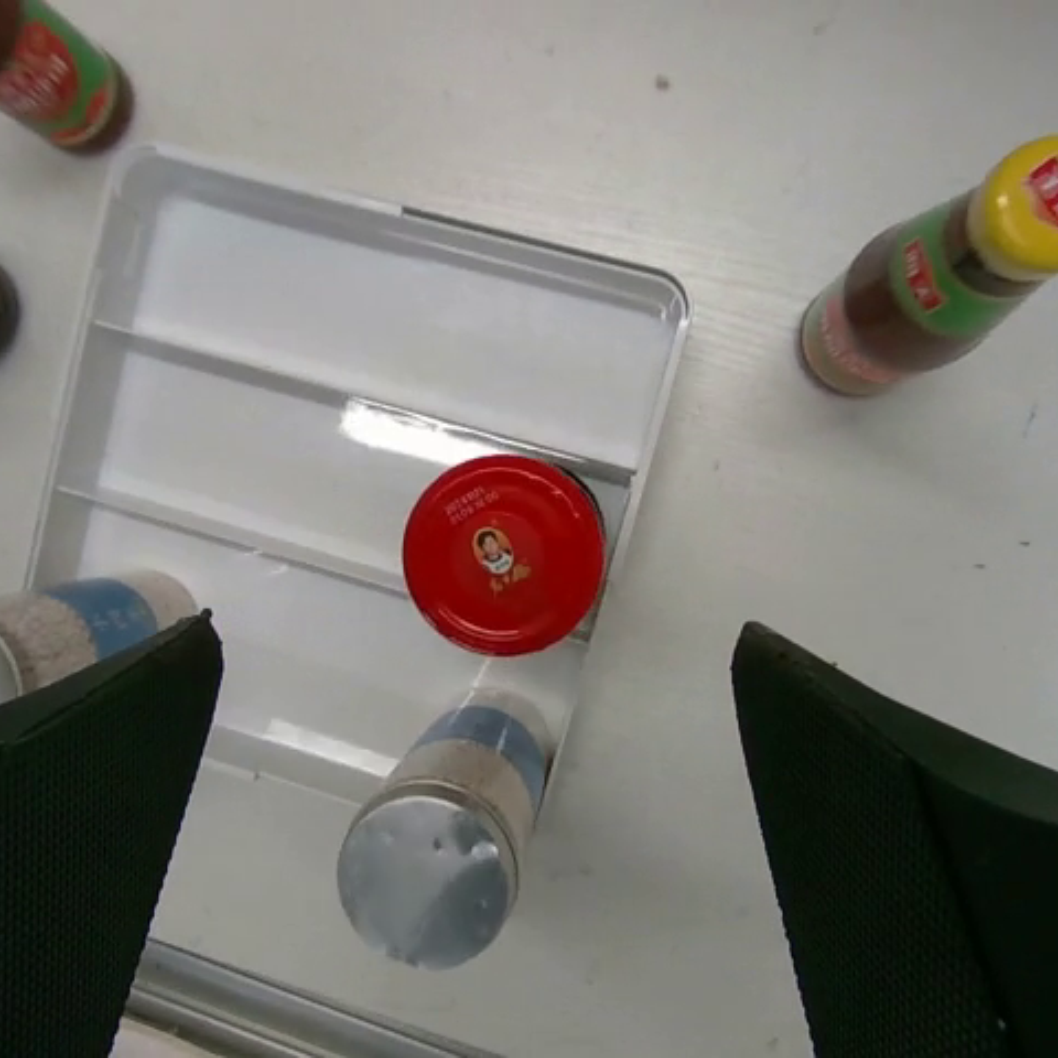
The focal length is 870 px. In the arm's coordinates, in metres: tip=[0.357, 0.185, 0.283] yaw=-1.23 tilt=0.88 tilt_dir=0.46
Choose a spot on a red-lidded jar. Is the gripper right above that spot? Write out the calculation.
Red-lidded jar: pixel (505, 538)
Where the gripper would land: (546, 585)
Gap right in the image: about -0.013 m
Gap up in the image: about 0.015 m
Image right, in the arm's axes = (cos(yaw), sin(yaw)) = (cos(-1.23), sin(-1.23)) = (0.334, -0.942)
Image up, in the arm's axes = (-sin(yaw), cos(yaw)) = (0.942, 0.334)
Move = gap right * image right + gap up * image up = -0.013 * (0.334, -0.942) + 0.015 * (0.942, 0.334) = (0.010, 0.017) m
Goal = tip + move = (0.357, 0.185) + (0.010, 0.017) = (0.367, 0.202) m
Length of the move = sqrt(0.010^2 + 0.017^2) = 0.01972 m
Lined up (within 0.02 m)? 0.01972 < 0.02, so yes
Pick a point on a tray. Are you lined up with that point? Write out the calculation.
Tray: pixel (296, 353)
Where the gripper would land: (546, 585)
Gap right in the image: about -0.135 m
Gap up in the image: about 0.102 m
Image right, in the arm's axes = (cos(yaw), sin(yaw)) = (cos(-1.23), sin(-1.23)) = (0.334, -0.942)
Image up, in the arm's axes = (-sin(yaw), cos(yaw)) = (0.942, 0.334)
Move = gap right * image right + gap up * image up = -0.135 * (0.334, -0.942) + 0.102 * (0.942, 0.334) = (0.051, 0.161) m
Goal = tip + move = (0.357, 0.185) + (0.051, 0.161) = (0.408, 0.346) m
Length of the move = sqrt(0.051^2 + 0.161^2) = 0.169 m
Lined up (within 0.02 m)? 0.169 >= 0.02, so no
